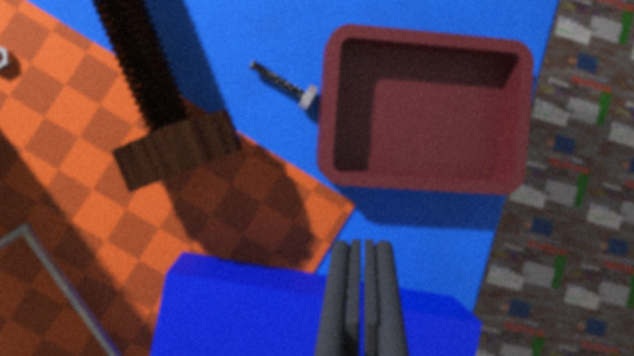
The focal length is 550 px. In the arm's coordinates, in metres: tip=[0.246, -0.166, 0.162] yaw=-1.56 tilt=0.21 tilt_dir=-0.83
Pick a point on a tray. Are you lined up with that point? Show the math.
Tray: pixel (424, 111)
Spot straight below the gripper: (321, 204)
Gap right in the image ≈ 0.048 m
Gap up in the image ≈ 0.044 m
Image right, in the arm's axes = (cos(yaw), sin(yaw)) = (cos(-1.56), sin(-1.56)) = (0.011, -1.000)
Image up, in the arm's axes = (-sin(yaw), cos(yaw)) = (1.000, 0.011)
Move = gap right · image right + gap up · image up = 0.048 · (0.011, -1.000) + 0.044 · (1.000, 0.011) = (0.045, -0.048) m
New position = tip + move = (0.246, -0.166) + (0.045, -0.048) = (0.291, -0.214) m
Length of the move = √(0.045² + (-0.048)²) = 0.066 m
Lined up (within 0.02 m)? 0.066 ≥ 0.02, so no
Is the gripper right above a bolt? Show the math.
Bolt: pixel (285, 83)
Spot straight below the gripper: (321, 204)
Gap right in the image ≈ -0.016 m
Gap up in the image ≈ 0.055 m
Image right, in the arm's axes = (cos(yaw), sin(yaw)) = (cos(-1.56), sin(-1.56)) = (0.011, -1.000)
Image up, in the arm's axes = (-sin(yaw), cos(yaw)) = (1.000, 0.011)
Move = gap right · image right + gap up · image up = -0.016 · (0.011, -1.000) + 0.055 · (1.000, 0.011) = (0.055, 0.017) m
New position = tip + move = (0.246, -0.166) + (0.055, 0.017) = (0.301, -0.149) m
Length of the move = √(0.055² + 0.017²) = 0.058 m
Lined up (within 0.02 m)? 0.058 ≥ 0.02, so no
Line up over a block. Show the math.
Block: pixel (272, 338)
Spot straight below the gripper: (321, 204)
Gap right in the image ≈ -0.023 m
Gap up in the image ≈ -0.047 m
Image right, in the arm's axes = (cos(yaw), sin(yaw)) = (cos(-1.56), sin(-1.56)) = (0.011, -1.000)
Image up, in the arm's axes = (-sin(yaw), cos(yaw)) = (1.000, 0.011)
Move = gap right · image right + gap up · image up = -0.023 · (0.011, -1.000) + (-0.047) · (1.000, 0.011) = (-0.047, 0.022) m
New position = tip + move = (0.246, -0.166) + (-0.047, 0.022) = (0.199, -0.144) m
Length of the move = √((-0.047)² + 0.022²) = 0.052 m
Lined up already (within 0.02 m)? 0.052 ≥ 0.02, so no
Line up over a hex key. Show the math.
Hex key: pixel (60, 280)
Spot straight below the gripper: (321, 204)
Gap right in the image ≈ -0.113 m
Gap up in the image ≈ -0.030 m
Image right, in the arm's axes = (cos(yaw), sin(yaw)) = (cos(-1.56), sin(-1.56)) = (0.011, -1.000)
Image up, in the arm's axes = (-sin(yaw), cos(yaw)) = (1.000, 0.011)
Move = gap right · image right + gap up · image up = -0.113 · (0.011, -1.000) + (-0.030) · (1.000, 0.011) = (-0.031, 0.113) m
New position = tip + move = (0.246, -0.166) + (-0.031, 0.113) = (0.215, -0.053) m
Length of the move = √((-0.031)² + 0.113²) = 0.117 m
Lined up already (within 0.02 m)? 0.117 ≥ 0.02, so no
